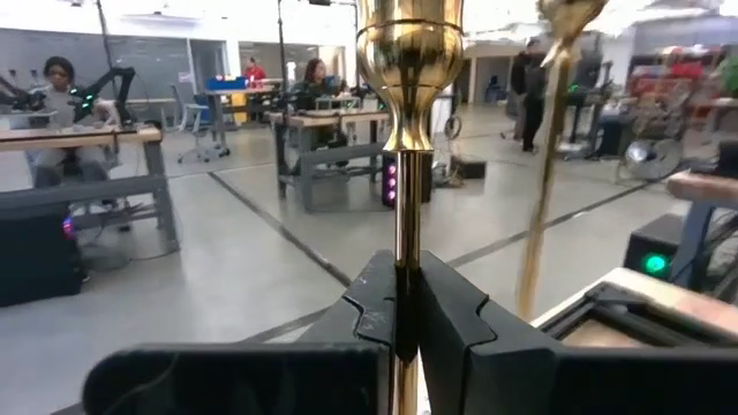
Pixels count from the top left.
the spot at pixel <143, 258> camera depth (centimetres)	254
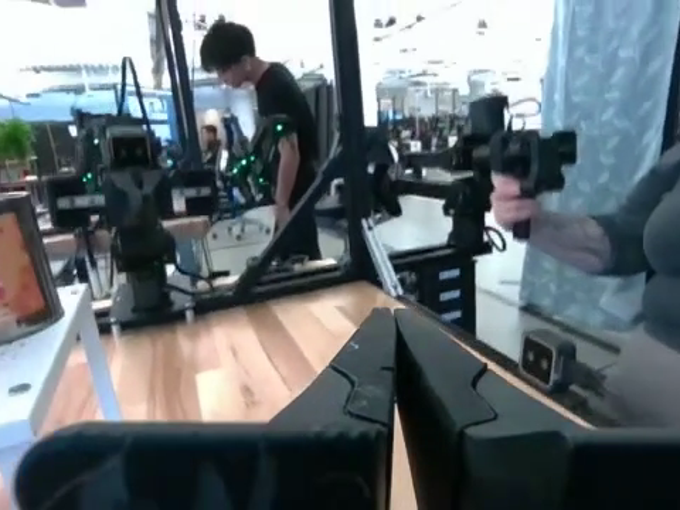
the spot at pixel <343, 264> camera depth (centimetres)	90
